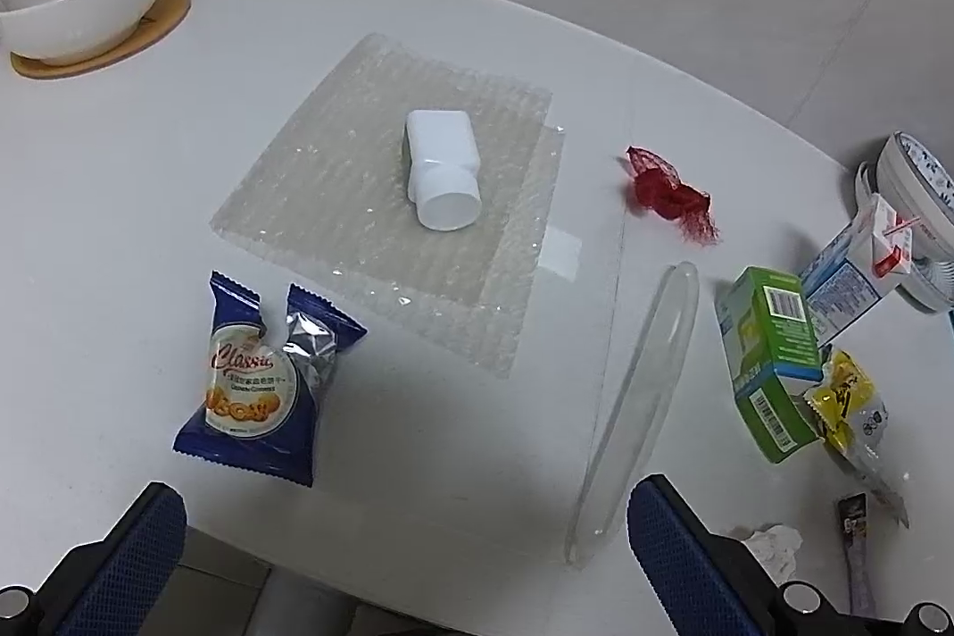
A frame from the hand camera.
Operator: Is it untrue that the white bottle at (442, 167) is not left of the blue snack wrapper?
[A] no
[B] yes
Robot: A
Operator: If tape were laid horizontally from the left edge of the picture, which would it reach using less tape, the blue snack wrapper or the white bottle at (442, 167)?
[A] the white bottle
[B] the blue snack wrapper
Robot: B
Operator: Scanning this photo from top to bottom, which of the blue snack wrapper or the white bottle at (442, 167) do you reach last?
[A] the blue snack wrapper
[B] the white bottle
Robot: A
